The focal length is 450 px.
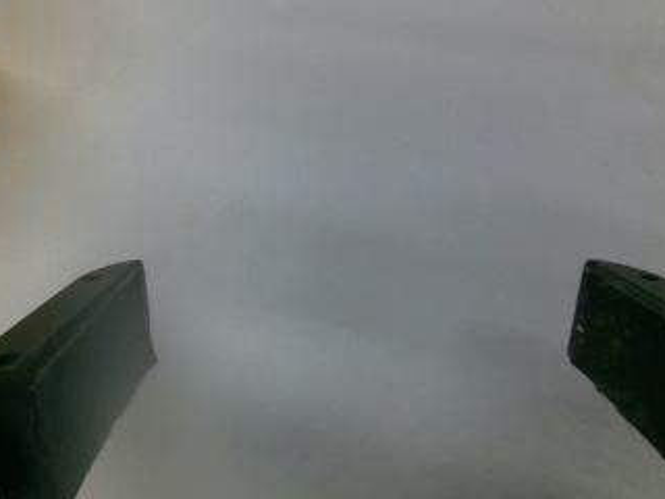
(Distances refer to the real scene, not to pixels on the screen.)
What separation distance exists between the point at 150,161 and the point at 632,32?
0.560ft

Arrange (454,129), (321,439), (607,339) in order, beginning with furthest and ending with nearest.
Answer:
(454,129) > (321,439) > (607,339)

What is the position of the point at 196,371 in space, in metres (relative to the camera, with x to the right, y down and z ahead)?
(-0.041, 0.036, 0.133)

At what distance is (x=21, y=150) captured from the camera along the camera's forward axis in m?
0.16

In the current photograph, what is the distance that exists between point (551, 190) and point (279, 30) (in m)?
0.11

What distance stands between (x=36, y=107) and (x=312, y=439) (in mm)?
154

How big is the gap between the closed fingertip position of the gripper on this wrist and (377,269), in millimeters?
27

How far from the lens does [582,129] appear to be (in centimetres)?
14.7

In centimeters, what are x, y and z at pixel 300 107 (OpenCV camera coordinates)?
(-1.1, -4.9, 15.6)

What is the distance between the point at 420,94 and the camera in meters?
0.15

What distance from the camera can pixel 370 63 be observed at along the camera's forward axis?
0.16 meters

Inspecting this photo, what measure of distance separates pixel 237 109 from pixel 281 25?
3.8 cm

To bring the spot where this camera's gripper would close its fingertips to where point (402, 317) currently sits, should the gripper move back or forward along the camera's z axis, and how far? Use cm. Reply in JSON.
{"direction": "forward", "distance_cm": 2.1}

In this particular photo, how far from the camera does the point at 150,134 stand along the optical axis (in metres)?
0.16

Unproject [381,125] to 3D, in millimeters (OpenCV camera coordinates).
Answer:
(16, -41, 152)

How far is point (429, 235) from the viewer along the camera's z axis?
0.14 meters

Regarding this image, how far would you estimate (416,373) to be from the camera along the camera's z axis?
129mm

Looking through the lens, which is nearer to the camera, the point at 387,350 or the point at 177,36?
the point at 387,350

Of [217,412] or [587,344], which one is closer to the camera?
[587,344]

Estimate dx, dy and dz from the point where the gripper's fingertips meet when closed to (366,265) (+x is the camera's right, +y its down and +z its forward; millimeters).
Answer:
(5, -2, 26)

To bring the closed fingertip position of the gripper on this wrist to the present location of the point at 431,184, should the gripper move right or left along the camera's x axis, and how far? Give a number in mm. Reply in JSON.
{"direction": "right", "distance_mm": 26}

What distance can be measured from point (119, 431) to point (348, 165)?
0.350ft

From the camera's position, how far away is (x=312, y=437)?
126 millimetres

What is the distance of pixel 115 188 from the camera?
15.1 cm

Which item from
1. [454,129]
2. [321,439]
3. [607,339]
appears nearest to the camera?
[607,339]

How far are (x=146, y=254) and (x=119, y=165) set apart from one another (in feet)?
0.12

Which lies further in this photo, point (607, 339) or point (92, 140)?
point (92, 140)
